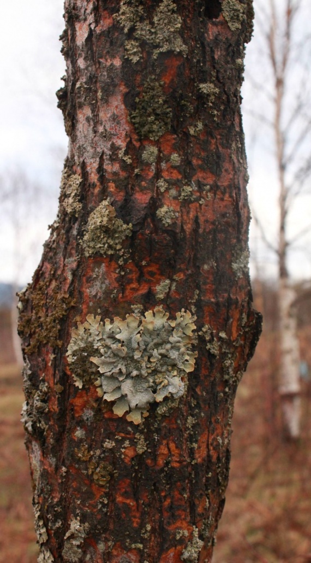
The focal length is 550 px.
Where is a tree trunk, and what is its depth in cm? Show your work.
Pixel: (289, 361)
Edge pixels: (286, 277), (292, 438)
Size in the image = √((292 - 286)² + (438 - 277)²) = 161 px
Physical size ≈ 113.2 cm
Depth = focal length × physical size / size in the image = 550 × 113.2 / 161 = 386.7 cm
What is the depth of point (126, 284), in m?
1.109
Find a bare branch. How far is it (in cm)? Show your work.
Pixel: (263, 233)
Edge pixels: (251, 210), (276, 255)
Size in the image = √((276 - 251)² + (255 - 210)²) = 51 px
Physical size ≈ 34.0 cm
Depth = focal length × physical size / size in the image = 550 × 34.0 / 51 = 366.7 cm
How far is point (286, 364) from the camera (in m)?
3.836
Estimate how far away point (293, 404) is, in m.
3.856
